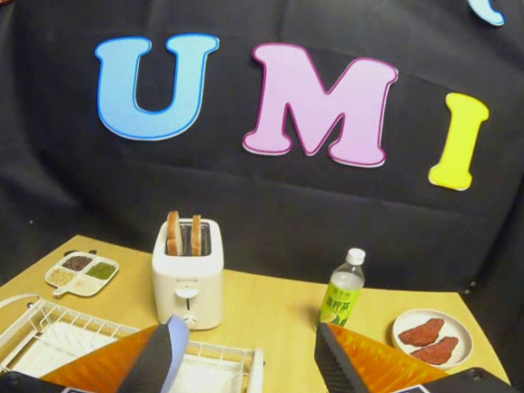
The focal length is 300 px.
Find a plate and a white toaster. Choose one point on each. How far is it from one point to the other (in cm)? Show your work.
Plate: pixel (417, 316), depth ≈ 54.3 cm
White toaster: pixel (187, 275), depth ≈ 44.9 cm
Offset in the image plane ≈ 49.3 cm
Depth offset = 54.3 - 44.9 = 9.4 cm
Total distance = √(offset in the image plane² + depth offset²) = √(49.3² + 9.4²) = 50.2 cm
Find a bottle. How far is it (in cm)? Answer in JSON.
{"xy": [348, 278], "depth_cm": 46.8}
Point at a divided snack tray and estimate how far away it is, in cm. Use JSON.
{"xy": [82, 270], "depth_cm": 59.6}
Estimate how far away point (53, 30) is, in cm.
55.7
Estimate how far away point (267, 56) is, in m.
0.590
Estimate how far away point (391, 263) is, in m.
0.771
